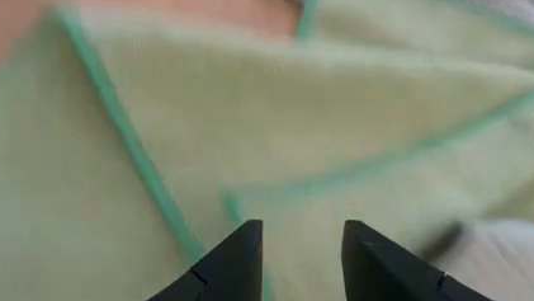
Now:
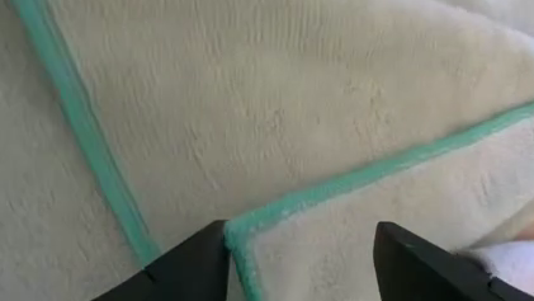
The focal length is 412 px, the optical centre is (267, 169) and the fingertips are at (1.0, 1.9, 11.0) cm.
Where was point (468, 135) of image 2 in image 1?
[441, 137]
